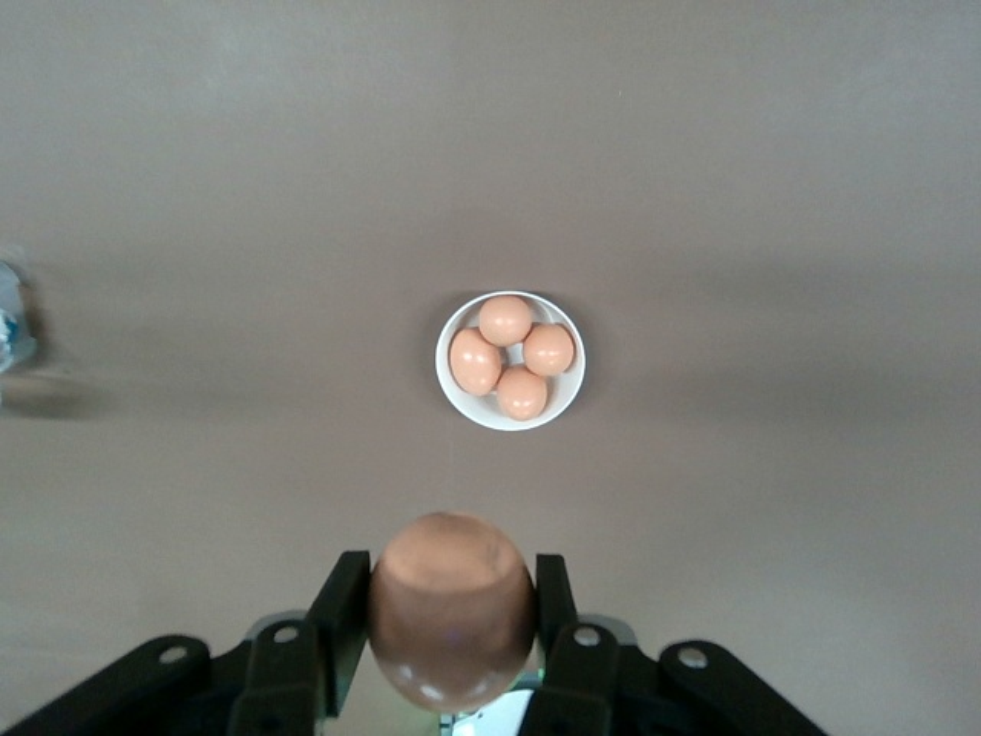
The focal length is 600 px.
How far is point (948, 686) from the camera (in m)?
0.63
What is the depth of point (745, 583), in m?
0.60
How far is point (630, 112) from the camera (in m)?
0.44
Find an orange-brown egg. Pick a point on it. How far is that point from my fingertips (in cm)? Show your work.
Where the fingertips would meet: at (455, 586), depth ≈ 16.4 cm
Orange-brown egg: at (549, 351), depth ≈ 46.6 cm
Ahead = object depth − fingertip depth = 46.6 − 16.4 = 30.2 cm
Right of the fingertips ≈ 5.4 cm
Down from the fingertips ≈ -7.4 cm
Total distance = √(ahead² + right² + down²) = √(30.2² + 5.4² + (-7.4)²) = 31.6 cm
